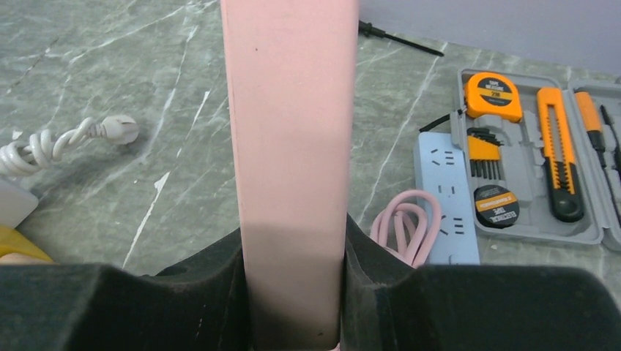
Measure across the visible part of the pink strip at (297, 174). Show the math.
Actual span ≈ 2.7 cm
Opposite edges: (236, 174), (348, 174)
Span in pixels = 348 - 236 = 112 px
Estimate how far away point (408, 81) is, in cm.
39.4
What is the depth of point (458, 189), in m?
0.300
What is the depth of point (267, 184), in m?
0.079
